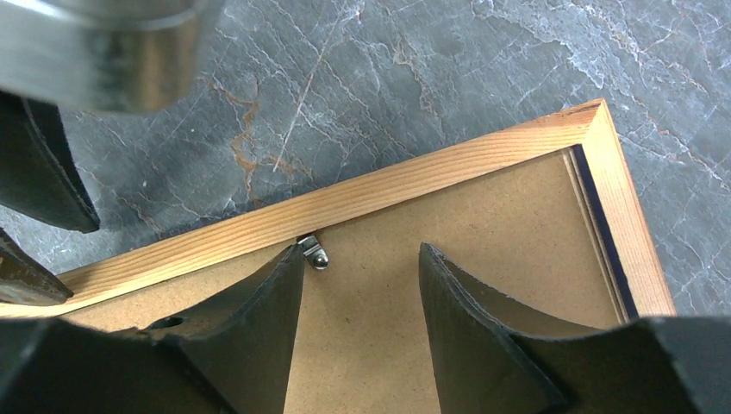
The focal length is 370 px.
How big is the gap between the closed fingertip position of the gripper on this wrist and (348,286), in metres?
0.017

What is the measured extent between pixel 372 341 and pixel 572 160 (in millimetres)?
114

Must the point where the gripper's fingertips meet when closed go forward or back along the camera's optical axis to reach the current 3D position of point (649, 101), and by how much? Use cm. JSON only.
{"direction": "forward", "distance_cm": 1.9}

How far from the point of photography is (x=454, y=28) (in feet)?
0.548

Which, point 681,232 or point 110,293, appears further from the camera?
point 681,232

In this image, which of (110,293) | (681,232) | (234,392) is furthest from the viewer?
(681,232)

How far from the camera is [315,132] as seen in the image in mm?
165

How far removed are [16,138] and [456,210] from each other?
14.7 cm

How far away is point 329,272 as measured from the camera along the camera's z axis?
155 mm

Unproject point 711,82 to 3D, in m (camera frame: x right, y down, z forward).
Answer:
(0.159, -0.058, 0.169)

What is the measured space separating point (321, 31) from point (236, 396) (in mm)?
150

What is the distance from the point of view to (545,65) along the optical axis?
16.8 cm

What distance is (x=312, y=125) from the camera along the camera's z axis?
0.542 feet

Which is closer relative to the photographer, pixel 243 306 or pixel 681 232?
pixel 243 306

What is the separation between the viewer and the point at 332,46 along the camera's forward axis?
16.6 cm

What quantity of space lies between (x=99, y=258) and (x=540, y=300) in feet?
0.630

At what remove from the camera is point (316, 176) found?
165 mm

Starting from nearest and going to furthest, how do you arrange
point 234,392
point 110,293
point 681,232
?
point 234,392 → point 110,293 → point 681,232

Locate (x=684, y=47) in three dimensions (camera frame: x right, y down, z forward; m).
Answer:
(0.146, -0.073, 0.169)

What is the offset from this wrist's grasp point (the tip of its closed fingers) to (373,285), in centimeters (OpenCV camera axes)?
(0.5, 1.5, 0.6)

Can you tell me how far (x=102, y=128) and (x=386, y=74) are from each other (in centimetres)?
12.9

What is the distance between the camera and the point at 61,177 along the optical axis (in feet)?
0.384

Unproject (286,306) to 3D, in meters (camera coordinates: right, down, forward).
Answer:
(-0.023, 0.030, 0.113)

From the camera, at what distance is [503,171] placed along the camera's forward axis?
0.158 metres

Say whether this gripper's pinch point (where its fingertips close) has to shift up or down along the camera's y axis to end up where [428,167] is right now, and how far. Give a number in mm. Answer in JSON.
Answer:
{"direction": "up", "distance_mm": 33}

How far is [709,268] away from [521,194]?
0.315 feet
